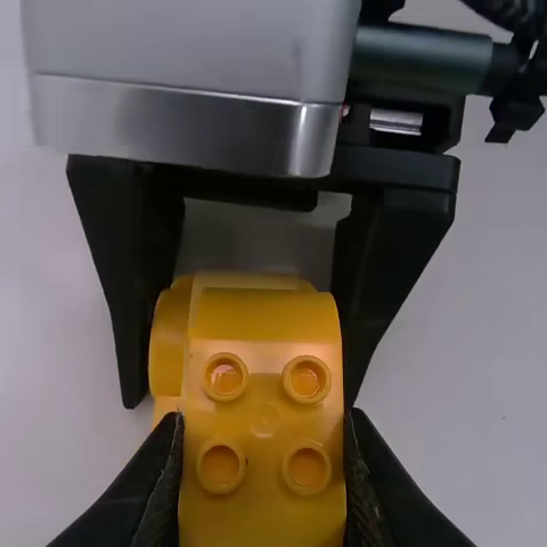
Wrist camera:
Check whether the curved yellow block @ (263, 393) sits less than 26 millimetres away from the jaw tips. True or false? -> true
